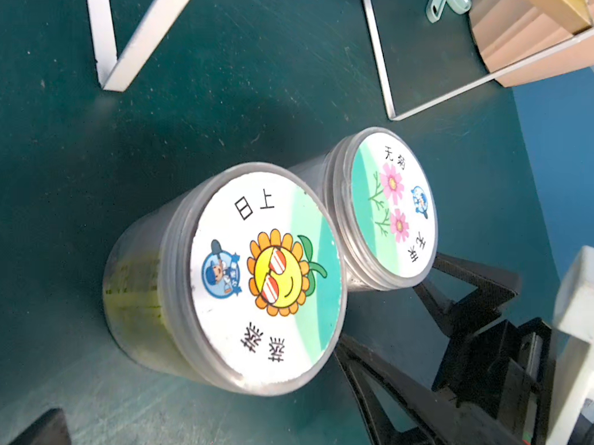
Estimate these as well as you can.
(1) How far away from the fingertips is the sunflower lid seen at (263,254)? (in centimeters) Round it.
Solution: Around 5 cm, I'd say.
